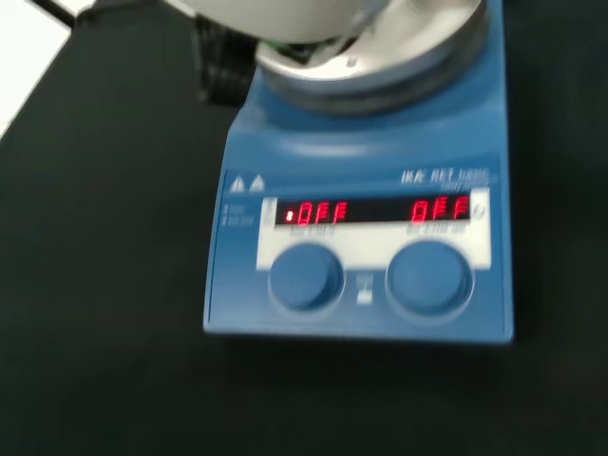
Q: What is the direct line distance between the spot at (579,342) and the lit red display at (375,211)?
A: 11.4 centimeters
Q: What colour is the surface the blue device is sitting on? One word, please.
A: Black
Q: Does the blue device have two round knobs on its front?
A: Yes, there are two round blue knobs on the front.
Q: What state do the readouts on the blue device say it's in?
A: Both readouts say it is off.
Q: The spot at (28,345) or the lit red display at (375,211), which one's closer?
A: The lit red display at (375,211)
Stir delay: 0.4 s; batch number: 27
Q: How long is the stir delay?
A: The stir delay is 0.4 s.
